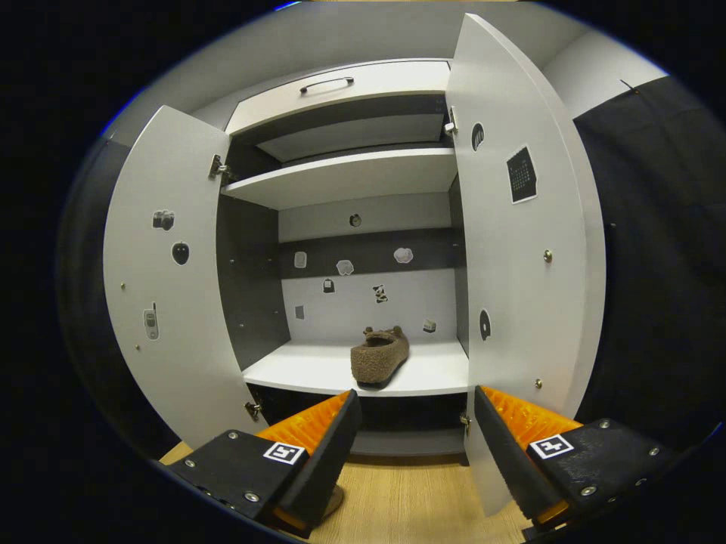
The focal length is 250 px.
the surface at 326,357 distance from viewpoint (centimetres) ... 57
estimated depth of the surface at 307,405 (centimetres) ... 61
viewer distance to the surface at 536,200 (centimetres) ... 12
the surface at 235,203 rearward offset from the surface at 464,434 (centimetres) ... 15
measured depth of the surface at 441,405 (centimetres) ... 54
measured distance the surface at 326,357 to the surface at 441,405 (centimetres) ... 35
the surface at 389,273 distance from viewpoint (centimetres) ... 65
